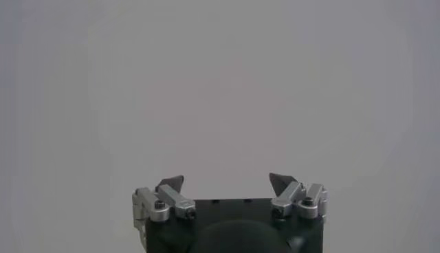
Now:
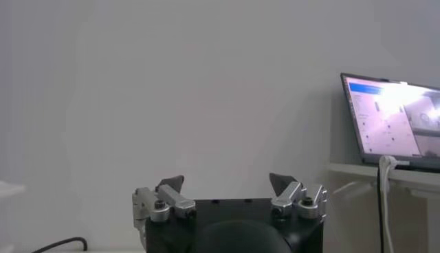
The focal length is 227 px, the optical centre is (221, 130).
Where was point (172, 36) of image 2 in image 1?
[265, 107]
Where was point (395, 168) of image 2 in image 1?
out of view
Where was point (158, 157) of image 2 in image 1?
out of view
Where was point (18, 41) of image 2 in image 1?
[102, 104]
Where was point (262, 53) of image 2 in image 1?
[390, 139]
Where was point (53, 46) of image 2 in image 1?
[132, 110]
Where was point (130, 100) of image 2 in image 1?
[200, 183]
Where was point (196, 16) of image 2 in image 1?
[299, 84]
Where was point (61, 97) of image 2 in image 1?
[127, 168]
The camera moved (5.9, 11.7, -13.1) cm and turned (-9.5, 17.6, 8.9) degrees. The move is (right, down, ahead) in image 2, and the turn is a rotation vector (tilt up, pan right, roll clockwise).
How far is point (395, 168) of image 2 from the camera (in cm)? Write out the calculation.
Same point in image 1: out of view, so can't triangulate
Depth ≈ 41.9 cm
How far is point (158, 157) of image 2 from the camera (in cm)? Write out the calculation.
Same point in image 1: out of view, so can't triangulate
Depth ≈ 55.1 cm
